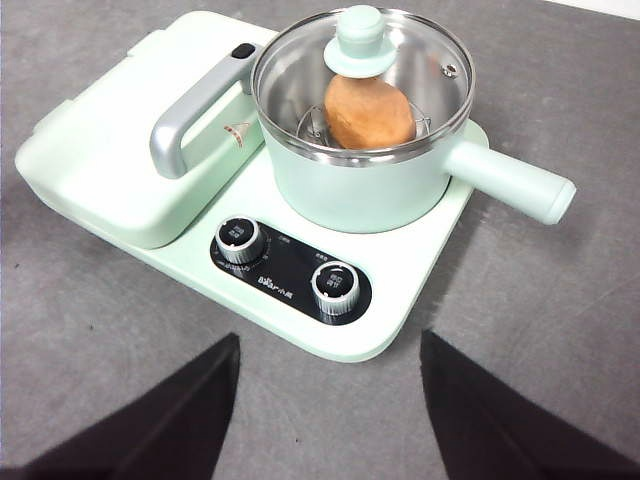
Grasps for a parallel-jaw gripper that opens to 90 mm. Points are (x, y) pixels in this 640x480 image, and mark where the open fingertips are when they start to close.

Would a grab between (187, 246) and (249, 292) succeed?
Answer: No

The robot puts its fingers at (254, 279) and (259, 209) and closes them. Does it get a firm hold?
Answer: No

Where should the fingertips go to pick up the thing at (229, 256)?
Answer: [[211, 224], [273, 266]]

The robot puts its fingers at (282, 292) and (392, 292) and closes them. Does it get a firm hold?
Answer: Yes

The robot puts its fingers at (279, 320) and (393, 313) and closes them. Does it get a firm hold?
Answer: No

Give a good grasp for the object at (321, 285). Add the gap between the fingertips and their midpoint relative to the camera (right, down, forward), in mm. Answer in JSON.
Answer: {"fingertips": [[299, 295], [374, 290]], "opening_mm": 53, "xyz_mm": [6, 39, 323]}

